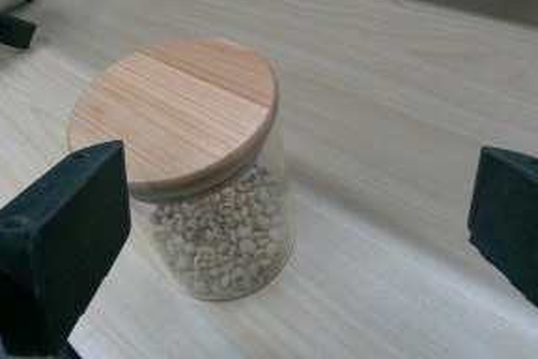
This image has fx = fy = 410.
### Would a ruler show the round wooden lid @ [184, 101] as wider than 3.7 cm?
Yes.

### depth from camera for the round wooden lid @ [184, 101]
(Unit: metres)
~0.125 m.

